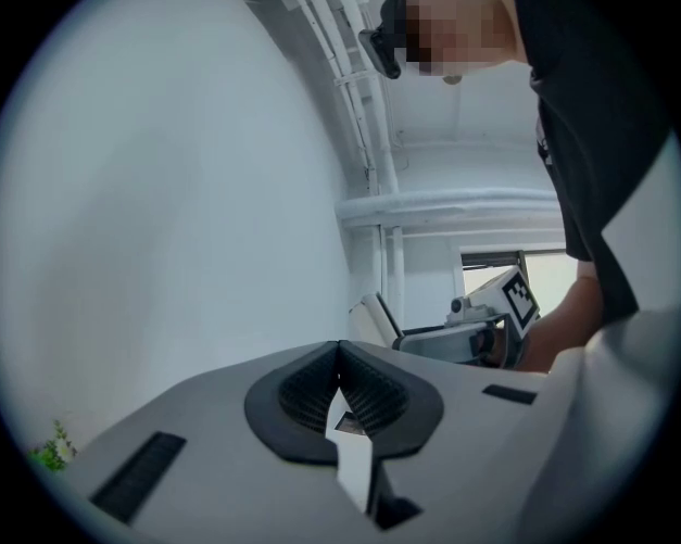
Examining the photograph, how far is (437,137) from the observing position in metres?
1.497

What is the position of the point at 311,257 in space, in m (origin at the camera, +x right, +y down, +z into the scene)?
(-0.169, -0.081, 0.932)

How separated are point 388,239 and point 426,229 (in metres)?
0.439

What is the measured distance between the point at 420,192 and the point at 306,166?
2.778ft

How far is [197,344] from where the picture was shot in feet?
1.067

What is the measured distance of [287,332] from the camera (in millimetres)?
707

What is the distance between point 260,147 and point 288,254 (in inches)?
18.65

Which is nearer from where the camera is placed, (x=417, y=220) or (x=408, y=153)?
(x=417, y=220)

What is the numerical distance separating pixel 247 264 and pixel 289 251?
25.3 centimetres

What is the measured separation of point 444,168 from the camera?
1.421 m

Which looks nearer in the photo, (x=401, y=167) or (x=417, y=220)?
(x=417, y=220)

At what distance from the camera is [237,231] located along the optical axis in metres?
0.466

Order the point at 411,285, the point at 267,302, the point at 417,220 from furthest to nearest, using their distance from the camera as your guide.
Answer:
the point at 411,285 > the point at 417,220 > the point at 267,302

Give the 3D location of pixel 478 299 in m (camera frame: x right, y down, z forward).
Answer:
(0.180, 0.036, 0.176)

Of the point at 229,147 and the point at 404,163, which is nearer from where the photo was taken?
the point at 229,147

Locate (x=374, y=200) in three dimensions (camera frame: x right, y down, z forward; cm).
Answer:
(26.3, -56.0, 120.0)

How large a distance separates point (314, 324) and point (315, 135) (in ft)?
4.161

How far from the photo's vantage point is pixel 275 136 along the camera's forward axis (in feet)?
1.910

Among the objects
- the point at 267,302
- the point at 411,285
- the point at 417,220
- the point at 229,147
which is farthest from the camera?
the point at 411,285

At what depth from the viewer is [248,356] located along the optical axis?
486 mm

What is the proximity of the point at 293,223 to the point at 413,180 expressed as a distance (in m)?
1.393

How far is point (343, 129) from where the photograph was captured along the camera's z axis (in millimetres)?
1475

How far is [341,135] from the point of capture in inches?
57.21
